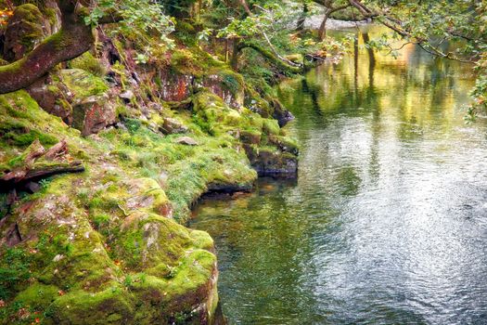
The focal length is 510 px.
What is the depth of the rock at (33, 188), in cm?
1268.0
